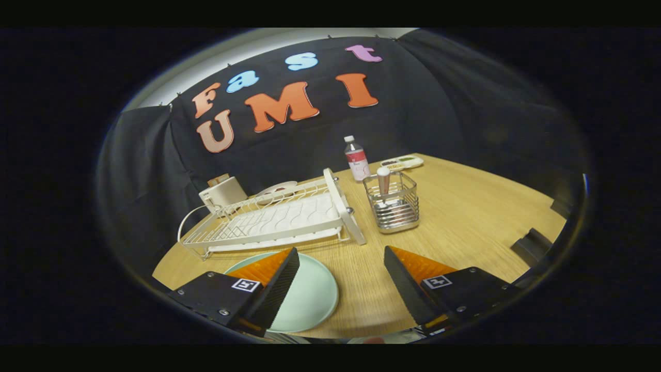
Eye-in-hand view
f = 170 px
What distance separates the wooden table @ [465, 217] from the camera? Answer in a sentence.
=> I'd say 237 millimetres.
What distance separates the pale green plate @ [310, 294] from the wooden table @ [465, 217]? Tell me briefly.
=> About 292 millimetres.
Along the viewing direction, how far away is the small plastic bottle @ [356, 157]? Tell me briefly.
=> Looks like 513 millimetres.
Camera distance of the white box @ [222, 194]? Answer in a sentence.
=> The white box @ [222, 194] sits about 577 millimetres away.
